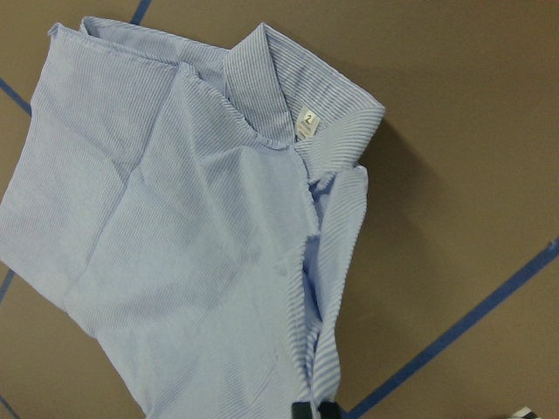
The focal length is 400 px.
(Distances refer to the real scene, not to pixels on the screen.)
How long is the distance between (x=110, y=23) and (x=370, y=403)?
420mm

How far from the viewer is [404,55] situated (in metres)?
0.302

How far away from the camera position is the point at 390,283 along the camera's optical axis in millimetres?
337

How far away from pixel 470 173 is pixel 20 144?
0.461 m

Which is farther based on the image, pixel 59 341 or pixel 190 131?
pixel 59 341

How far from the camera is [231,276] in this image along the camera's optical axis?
367 mm

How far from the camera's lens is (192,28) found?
350 millimetres

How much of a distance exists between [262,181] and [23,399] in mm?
498

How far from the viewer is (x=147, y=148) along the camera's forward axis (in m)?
0.385

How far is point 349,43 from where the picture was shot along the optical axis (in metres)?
0.313

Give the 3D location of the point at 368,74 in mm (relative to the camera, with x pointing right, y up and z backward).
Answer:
(68, 104, -313)

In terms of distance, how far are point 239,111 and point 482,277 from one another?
0.234 metres

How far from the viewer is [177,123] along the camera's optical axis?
355 mm

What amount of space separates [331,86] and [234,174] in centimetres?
10.6

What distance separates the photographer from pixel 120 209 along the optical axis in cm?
41.0

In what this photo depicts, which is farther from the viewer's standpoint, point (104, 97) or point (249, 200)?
point (104, 97)

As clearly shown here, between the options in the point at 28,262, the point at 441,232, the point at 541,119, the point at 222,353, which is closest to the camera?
the point at 541,119

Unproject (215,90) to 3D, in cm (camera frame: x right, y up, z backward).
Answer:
(-5.4, 9.8, -33.7)

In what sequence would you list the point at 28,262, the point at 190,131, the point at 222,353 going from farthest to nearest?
1. the point at 28,262
2. the point at 222,353
3. the point at 190,131

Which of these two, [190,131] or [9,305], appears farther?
[9,305]

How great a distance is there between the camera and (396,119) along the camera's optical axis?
31.3cm

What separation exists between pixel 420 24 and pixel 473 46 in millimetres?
41

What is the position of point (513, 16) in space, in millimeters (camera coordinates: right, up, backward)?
(158, 130, -273)
